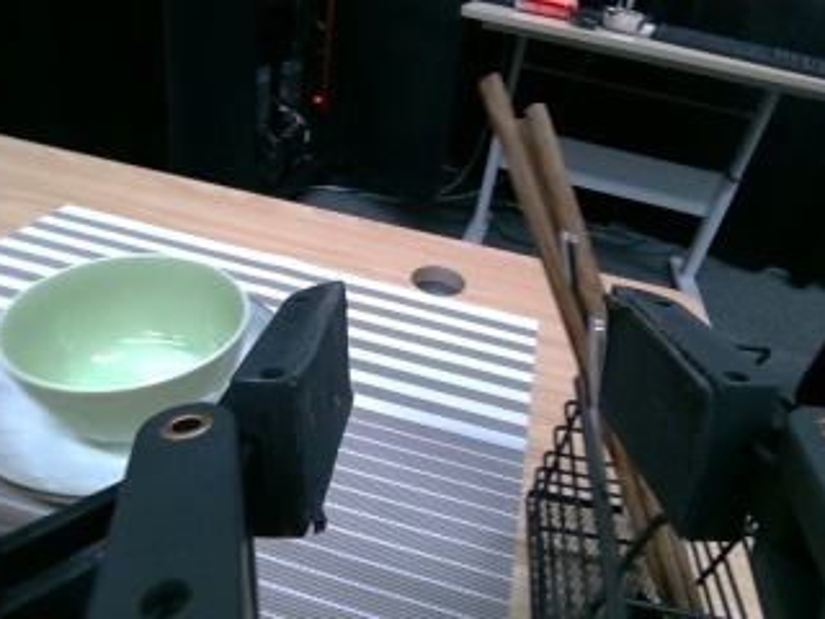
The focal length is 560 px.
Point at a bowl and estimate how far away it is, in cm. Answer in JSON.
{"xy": [122, 334], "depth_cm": 34.6}
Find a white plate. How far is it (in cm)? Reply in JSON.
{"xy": [19, 442], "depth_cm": 29.5}
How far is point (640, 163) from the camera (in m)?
1.79
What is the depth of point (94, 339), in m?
0.33
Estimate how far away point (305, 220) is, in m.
0.56
